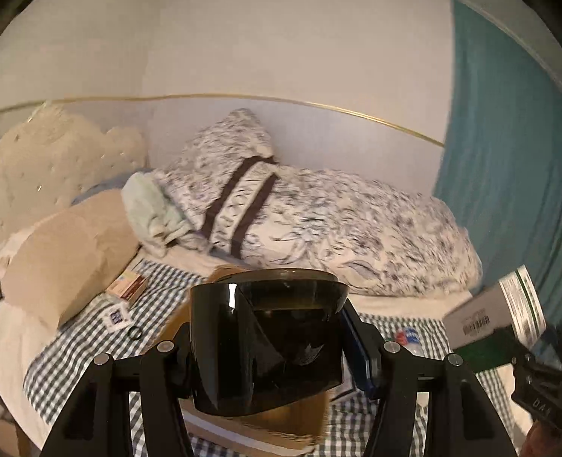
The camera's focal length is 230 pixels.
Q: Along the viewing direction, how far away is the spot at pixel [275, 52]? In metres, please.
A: Around 1.090 metres.
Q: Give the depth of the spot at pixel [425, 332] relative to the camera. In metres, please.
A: Its depth is about 0.490 metres.
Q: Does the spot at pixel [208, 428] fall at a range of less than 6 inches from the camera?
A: no
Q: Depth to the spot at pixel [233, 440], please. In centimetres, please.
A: Roughly 17.7 centimetres from the viewpoint.
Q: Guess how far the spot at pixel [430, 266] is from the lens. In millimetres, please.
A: About 645 millimetres from the camera.
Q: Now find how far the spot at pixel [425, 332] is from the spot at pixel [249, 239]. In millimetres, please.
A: Looks like 545 millimetres.
